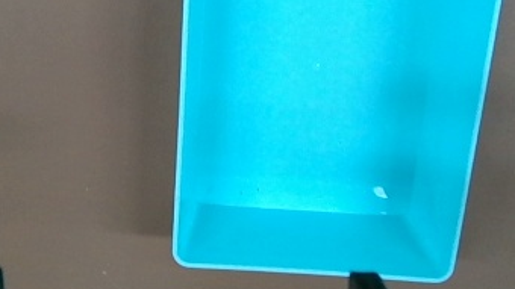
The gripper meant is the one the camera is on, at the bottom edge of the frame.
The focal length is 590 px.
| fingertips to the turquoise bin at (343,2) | 42.1 cm |
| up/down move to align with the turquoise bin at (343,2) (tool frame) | 8.0 cm up |
